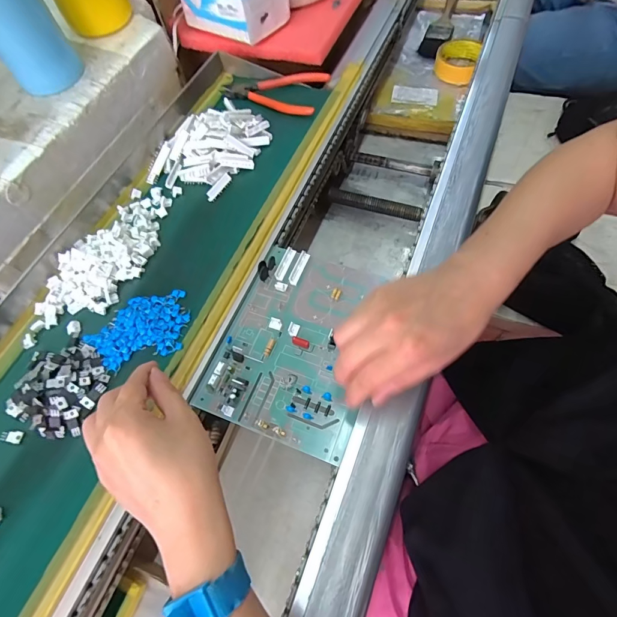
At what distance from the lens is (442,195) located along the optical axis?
0.419 meters

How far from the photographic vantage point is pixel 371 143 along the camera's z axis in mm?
627

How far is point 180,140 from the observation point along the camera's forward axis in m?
0.469

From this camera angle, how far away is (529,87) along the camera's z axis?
819mm

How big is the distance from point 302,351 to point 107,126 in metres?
0.405

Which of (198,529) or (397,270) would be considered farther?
(397,270)

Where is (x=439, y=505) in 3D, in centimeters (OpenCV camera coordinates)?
(12.6, 19.1, 36.5)

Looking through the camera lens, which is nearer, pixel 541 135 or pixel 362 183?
pixel 362 183

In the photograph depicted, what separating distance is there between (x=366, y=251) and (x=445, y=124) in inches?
10.13

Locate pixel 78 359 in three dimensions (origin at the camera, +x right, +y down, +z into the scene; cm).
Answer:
(-21.6, 4.8, 35.4)

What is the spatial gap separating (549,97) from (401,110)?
39.7 centimetres

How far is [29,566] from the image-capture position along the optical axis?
0.978ft

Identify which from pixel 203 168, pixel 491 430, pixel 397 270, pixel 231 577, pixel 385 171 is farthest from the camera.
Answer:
pixel 385 171

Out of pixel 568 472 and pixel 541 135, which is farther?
pixel 541 135

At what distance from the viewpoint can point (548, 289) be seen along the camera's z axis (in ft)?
1.919

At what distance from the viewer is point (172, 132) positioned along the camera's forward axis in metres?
0.509

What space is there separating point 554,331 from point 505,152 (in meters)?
0.385

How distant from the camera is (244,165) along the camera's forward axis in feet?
1.505

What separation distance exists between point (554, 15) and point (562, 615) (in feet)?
3.291

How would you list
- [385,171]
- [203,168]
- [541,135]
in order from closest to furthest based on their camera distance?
[203,168]
[385,171]
[541,135]

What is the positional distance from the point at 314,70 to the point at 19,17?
1.138 ft

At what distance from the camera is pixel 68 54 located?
0.469 meters

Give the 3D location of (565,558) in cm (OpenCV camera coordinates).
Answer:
(16.4, 15.9, 24.1)
